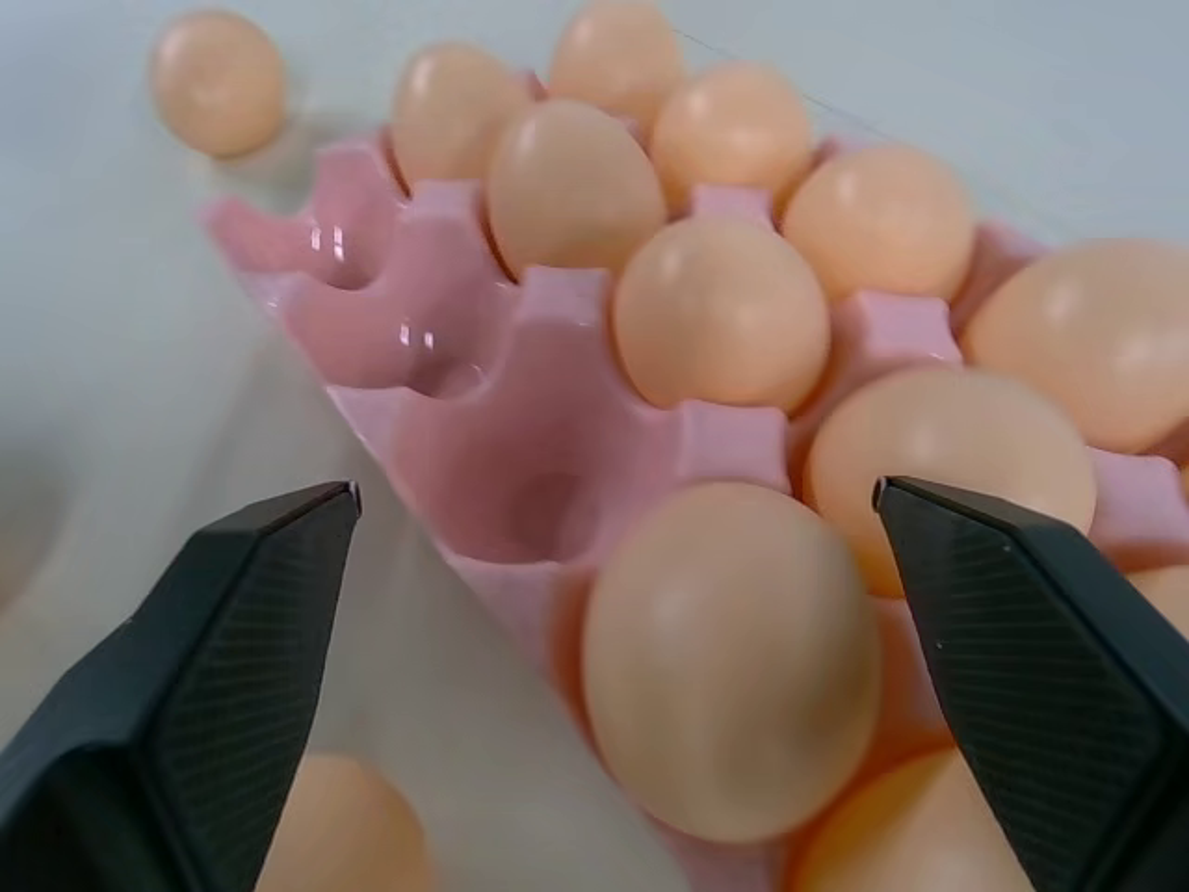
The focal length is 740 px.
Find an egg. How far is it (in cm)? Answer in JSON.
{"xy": [729, 655], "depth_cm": 8.9}
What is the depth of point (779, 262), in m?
0.129
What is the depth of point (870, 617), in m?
0.097
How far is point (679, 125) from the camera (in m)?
0.161
